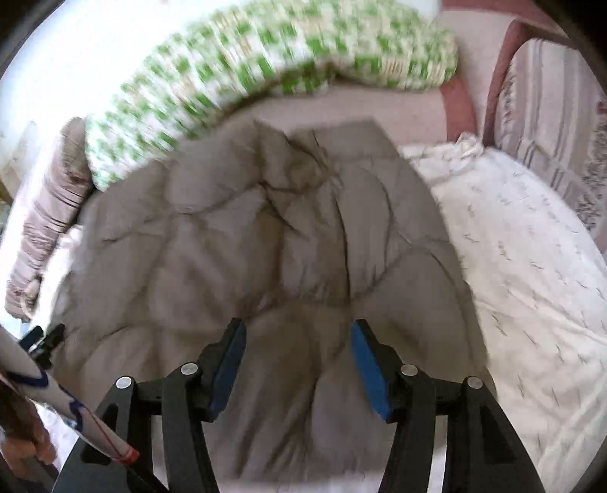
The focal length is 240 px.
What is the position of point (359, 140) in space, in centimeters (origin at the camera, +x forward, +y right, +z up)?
(20.0, 5.2, 9.9)

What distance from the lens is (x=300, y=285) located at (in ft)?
0.466

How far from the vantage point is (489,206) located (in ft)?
0.792

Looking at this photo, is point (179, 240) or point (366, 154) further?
point (366, 154)

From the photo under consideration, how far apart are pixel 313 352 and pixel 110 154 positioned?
46.5 centimetres

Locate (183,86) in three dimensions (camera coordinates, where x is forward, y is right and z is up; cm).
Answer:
(23.6, -16.0, 22.2)

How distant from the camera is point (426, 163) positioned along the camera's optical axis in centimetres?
33.1

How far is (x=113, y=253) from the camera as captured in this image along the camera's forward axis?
0.533 ft

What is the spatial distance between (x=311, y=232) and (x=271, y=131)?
4.79 inches

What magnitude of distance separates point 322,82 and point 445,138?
0.798ft

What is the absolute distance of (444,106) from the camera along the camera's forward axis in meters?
0.314

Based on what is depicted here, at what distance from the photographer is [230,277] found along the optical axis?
0.142m

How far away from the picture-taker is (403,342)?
0.110 meters

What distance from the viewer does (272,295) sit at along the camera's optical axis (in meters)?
0.141

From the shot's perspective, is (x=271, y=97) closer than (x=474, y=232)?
No

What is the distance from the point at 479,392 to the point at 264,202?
0.167 m
